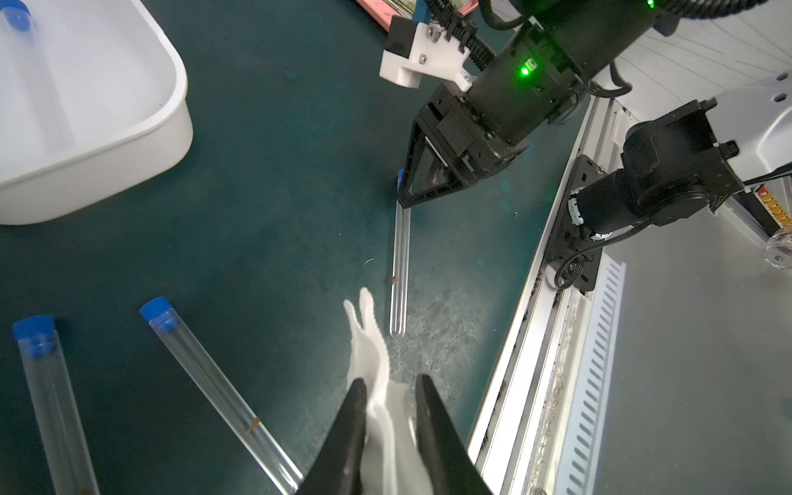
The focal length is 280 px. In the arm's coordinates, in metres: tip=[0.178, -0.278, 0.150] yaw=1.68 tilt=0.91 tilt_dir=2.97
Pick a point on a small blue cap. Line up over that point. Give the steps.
Small blue cap: at (158, 313)
Where the gripper would land: (392, 395)
Offset right in the picture ≈ -0.122 m
Offset up in the picture ≈ 0.040 m
Picture right, in the arm's axes = (cos(yaw), sin(yaw)) = (cos(1.68), sin(1.68)) = (-0.109, 0.994)
Picture up, in the arm's axes = (-sin(yaw), cos(yaw)) = (-0.994, -0.109)
Move = offset right · picture right + offset up · picture up = -0.122 · (-0.109, 0.994) + 0.040 · (-0.994, -0.109) = (-0.026, -0.126) m
New position = tip + move = (0.178, -0.278) + (-0.026, -0.126) = (0.152, -0.404) m
Distance to move = √((-0.026)² + (-0.126)²) = 0.129 m
Lined up before moving (within 0.02 m)? 0.129 ≥ 0.02, so no
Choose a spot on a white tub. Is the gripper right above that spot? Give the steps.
White tub: at (116, 67)
Where the gripper would land: (392, 395)
Offset right in the picture ≈ -0.205 m
Offset up in the picture ≈ 0.233 m
Picture right, in the arm's axes = (cos(yaw), sin(yaw)) = (cos(1.68), sin(1.68)) = (-0.109, 0.994)
Picture up, in the arm's axes = (-sin(yaw), cos(yaw)) = (-0.994, -0.109)
Move = offset right · picture right + offset up · picture up = -0.205 · (-0.109, 0.994) + 0.233 · (-0.994, -0.109) = (-0.209, -0.229) m
New position = tip + move = (0.178, -0.278) + (-0.209, -0.229) = (-0.031, -0.507) m
Distance to move = √((-0.209)² + (-0.229)²) = 0.310 m
Lined up (within 0.02 m)? 0.310 ≥ 0.02, so no
